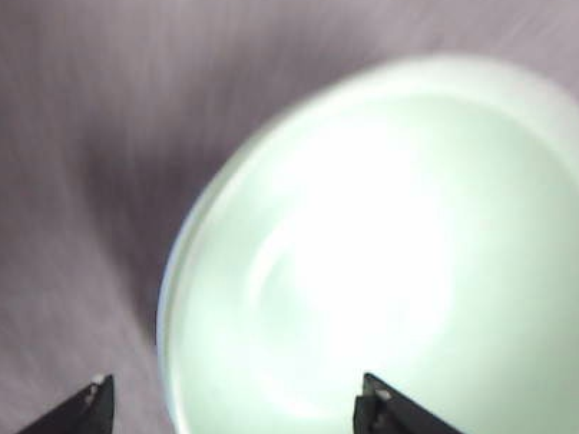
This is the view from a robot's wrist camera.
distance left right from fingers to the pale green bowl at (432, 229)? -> 0.073 meters right
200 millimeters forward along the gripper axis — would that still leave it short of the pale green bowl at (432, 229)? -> No
